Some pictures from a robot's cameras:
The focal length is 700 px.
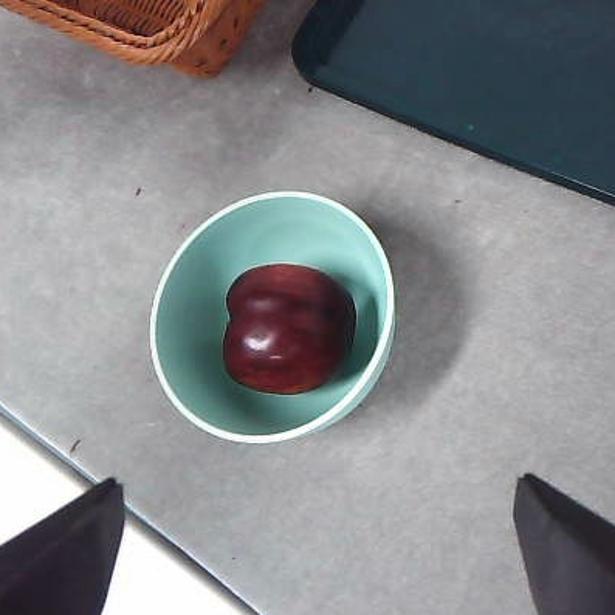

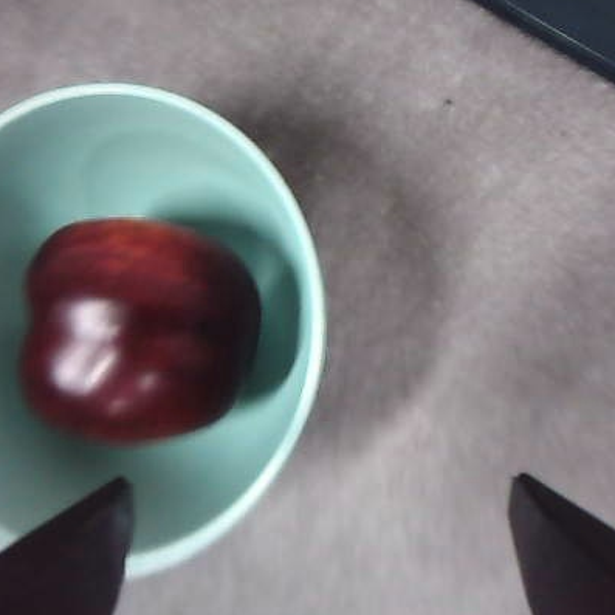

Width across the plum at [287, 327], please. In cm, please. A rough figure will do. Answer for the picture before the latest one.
6

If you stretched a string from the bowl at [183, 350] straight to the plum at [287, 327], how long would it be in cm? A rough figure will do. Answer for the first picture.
6

